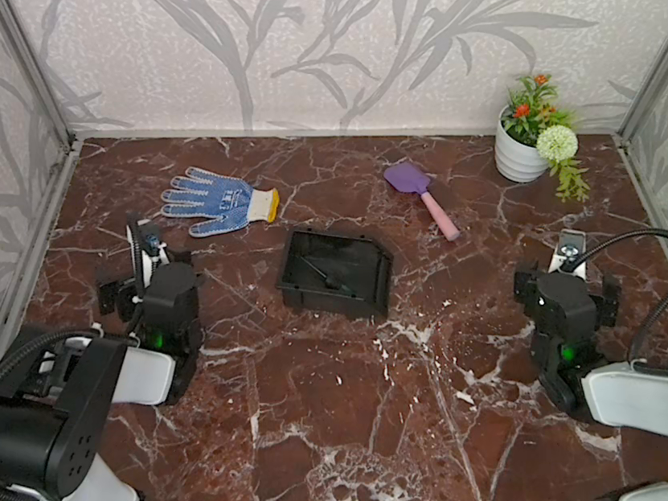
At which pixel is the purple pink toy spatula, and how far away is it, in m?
(403, 174), 1.169 m
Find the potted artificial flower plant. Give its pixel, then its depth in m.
(538, 137), 1.038 m
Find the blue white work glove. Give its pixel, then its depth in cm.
(223, 204), 111.7 cm
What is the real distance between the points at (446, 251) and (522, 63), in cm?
40.7
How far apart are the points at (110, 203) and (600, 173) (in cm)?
96.3
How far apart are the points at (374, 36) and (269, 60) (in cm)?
20.5
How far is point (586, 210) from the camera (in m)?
1.118
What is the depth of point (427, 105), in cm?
123.4
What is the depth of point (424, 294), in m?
1.002
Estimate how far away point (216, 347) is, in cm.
94.1
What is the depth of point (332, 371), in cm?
91.2
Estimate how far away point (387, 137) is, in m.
1.255
